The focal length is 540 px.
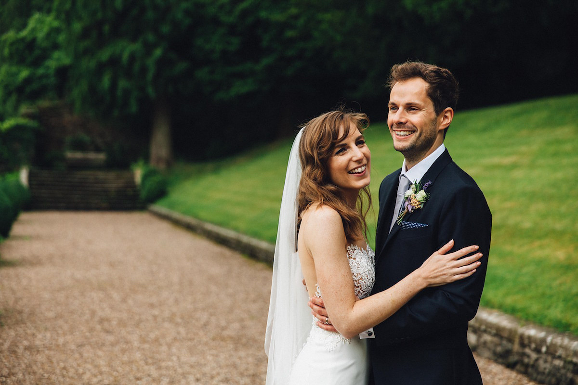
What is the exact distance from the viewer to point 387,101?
24.1m

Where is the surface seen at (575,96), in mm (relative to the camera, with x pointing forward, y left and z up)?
(12102, -6433, 2155)

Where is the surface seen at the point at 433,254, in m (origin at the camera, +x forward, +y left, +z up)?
(1.95, -0.52, -0.23)

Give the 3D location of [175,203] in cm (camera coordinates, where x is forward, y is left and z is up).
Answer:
(1858, 392, -39)

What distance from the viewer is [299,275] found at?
2.64 meters

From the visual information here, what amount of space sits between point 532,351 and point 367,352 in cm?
228

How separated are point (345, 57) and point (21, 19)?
17.6 m

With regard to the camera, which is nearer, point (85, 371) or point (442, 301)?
point (442, 301)

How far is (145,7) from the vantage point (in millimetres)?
22844

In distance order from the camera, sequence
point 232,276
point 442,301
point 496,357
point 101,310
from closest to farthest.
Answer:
point 442,301 → point 496,357 → point 101,310 → point 232,276

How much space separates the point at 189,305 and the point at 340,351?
481cm

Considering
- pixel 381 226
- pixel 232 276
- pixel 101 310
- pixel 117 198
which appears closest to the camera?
pixel 381 226

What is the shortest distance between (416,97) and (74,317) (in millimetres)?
5451

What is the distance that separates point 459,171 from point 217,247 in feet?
31.8

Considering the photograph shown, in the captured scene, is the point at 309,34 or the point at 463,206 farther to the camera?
the point at 309,34

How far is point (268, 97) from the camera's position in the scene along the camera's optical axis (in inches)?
1099

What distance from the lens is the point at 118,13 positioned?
23.1 m

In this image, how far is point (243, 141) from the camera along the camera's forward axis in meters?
29.1

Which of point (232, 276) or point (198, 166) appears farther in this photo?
point (198, 166)

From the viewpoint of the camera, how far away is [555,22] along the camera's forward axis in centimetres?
1572

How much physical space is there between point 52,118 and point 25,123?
5779 millimetres

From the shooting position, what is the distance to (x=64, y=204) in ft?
66.5

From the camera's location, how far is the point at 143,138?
29.2m
